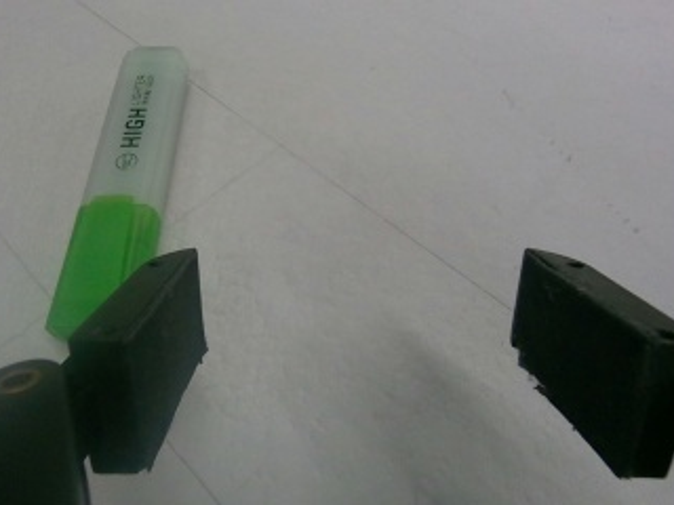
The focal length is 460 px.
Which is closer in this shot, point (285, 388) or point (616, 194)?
point (285, 388)

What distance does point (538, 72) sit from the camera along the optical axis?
0.667ft

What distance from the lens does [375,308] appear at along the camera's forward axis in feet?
0.455

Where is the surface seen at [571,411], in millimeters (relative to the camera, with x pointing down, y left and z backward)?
(29, -42, -84)

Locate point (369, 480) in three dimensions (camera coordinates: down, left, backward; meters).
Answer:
(0.057, -0.008, -0.114)

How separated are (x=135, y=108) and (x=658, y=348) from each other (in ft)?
0.526

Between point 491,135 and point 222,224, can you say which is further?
point 491,135

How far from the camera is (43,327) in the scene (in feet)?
0.423

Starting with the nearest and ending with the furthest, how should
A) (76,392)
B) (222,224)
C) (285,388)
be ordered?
(76,392) → (285,388) → (222,224)

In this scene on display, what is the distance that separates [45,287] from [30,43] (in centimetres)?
13.1

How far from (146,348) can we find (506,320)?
10.6cm

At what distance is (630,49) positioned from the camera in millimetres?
217

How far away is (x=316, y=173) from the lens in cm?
16.4

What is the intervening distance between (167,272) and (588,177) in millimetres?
155

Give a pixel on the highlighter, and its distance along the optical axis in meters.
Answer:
[116,198], 0.136 meters

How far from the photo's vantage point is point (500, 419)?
0.124 m

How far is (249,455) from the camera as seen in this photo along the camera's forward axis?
0.115m

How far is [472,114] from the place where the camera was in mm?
186
